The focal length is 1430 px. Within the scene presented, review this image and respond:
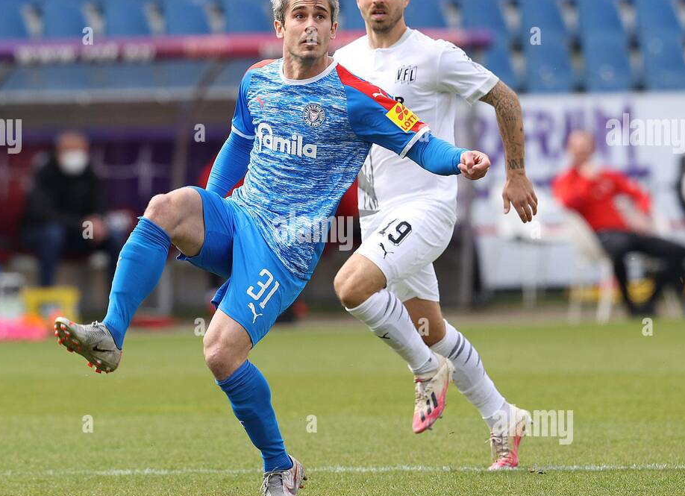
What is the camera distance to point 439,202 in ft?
22.5

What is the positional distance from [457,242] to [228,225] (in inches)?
506

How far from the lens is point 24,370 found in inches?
489

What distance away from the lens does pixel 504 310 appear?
18289 mm

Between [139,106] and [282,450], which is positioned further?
[139,106]

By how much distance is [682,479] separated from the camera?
6220 millimetres

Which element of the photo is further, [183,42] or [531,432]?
[183,42]

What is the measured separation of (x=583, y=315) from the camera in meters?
17.7

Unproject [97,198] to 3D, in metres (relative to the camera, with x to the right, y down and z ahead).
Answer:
(-2.93, -0.59, 17.00)

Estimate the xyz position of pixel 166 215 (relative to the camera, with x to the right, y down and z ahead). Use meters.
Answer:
(-0.66, -0.12, 5.37)

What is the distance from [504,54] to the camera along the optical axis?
21.6 m

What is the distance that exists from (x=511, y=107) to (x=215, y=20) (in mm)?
16799

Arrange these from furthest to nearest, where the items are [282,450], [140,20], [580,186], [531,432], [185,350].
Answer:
[140,20], [580,186], [185,350], [531,432], [282,450]

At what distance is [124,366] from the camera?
12.7m

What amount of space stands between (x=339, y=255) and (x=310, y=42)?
13034mm

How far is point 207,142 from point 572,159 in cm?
502

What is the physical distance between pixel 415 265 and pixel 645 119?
1301 cm

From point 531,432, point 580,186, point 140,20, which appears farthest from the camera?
point 140,20

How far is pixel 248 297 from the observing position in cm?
544

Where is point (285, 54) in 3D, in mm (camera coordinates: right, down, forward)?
(-232, -786, 5792)

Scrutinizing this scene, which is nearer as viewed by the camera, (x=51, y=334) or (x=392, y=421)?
(x=392, y=421)

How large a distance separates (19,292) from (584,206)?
6757 mm

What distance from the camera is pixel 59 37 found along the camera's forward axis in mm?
21846
